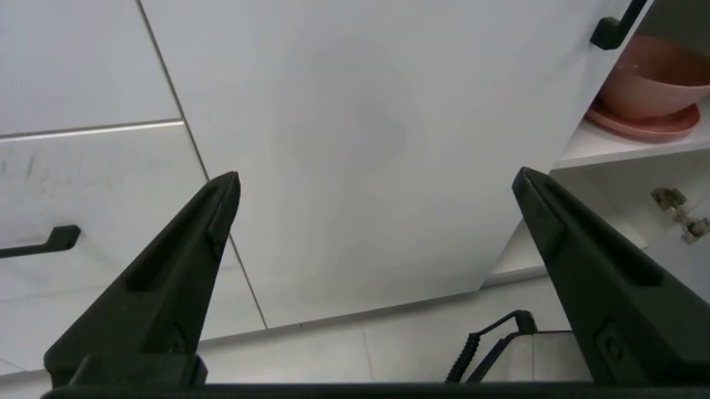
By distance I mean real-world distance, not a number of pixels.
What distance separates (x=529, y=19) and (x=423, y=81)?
9.1 cm

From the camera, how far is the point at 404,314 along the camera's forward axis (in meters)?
0.749

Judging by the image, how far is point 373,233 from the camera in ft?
1.498

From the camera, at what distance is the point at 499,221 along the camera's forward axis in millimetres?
507

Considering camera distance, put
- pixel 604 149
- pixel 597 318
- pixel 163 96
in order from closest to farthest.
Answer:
pixel 597 318 < pixel 163 96 < pixel 604 149

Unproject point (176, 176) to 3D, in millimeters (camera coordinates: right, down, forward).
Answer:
(-161, -27, 329)

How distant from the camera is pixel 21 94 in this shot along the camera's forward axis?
0.826 feet

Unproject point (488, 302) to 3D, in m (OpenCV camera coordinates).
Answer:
(0.280, 0.200, 0.774)

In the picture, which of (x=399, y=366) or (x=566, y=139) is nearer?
(x=566, y=139)

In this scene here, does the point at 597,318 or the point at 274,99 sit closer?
the point at 597,318

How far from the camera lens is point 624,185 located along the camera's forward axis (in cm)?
76.6

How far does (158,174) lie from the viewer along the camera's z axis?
0.323 metres

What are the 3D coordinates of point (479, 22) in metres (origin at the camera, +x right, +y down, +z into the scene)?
(0.093, -0.139, 0.275)

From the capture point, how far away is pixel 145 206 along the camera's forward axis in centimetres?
34.9

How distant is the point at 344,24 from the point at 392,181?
175 mm

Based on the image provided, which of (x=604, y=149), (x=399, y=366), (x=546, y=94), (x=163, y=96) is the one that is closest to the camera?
(x=163, y=96)

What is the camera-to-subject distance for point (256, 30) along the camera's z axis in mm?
247

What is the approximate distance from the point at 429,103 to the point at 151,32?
21.7 cm

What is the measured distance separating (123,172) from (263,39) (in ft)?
0.568

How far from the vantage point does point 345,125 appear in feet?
1.057

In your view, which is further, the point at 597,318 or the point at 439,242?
the point at 439,242

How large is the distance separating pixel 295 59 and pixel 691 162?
2.406 feet

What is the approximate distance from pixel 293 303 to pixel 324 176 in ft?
0.866
